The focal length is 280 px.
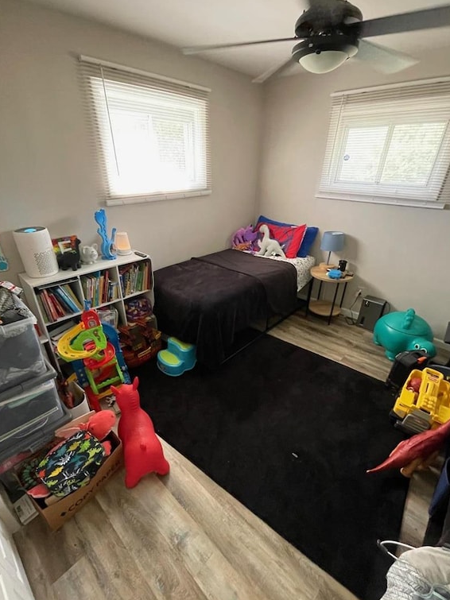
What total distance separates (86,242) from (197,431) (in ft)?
5.53

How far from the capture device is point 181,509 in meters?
1.34

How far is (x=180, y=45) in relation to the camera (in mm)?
2313

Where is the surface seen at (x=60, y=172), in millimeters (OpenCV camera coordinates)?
(-1175, -906, 1996)

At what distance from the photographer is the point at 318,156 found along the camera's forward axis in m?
3.00

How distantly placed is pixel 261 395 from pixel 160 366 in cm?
86

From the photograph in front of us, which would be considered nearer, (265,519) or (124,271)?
(265,519)

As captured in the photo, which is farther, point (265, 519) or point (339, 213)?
point (339, 213)

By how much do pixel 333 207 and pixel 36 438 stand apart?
3188 millimetres

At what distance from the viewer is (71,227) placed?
6.99 feet

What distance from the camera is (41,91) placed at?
1813 millimetres

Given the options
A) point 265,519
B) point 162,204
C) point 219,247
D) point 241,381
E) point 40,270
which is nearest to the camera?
point 265,519

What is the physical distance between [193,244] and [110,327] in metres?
1.41

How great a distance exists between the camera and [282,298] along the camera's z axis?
9.14 ft

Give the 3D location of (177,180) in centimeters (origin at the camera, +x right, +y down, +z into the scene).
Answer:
(-46, -116, 275)

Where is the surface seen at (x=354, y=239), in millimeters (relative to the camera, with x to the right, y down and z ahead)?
(1385, -635, 2969)

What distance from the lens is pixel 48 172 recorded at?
6.38 feet

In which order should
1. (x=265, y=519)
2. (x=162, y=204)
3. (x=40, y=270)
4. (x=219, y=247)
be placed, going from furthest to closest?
(x=219, y=247), (x=162, y=204), (x=40, y=270), (x=265, y=519)

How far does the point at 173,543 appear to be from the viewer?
1218 millimetres

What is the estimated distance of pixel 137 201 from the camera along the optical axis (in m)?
2.43

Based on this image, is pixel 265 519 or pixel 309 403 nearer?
pixel 265 519

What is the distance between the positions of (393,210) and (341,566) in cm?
275

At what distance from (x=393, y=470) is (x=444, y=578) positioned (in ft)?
2.30
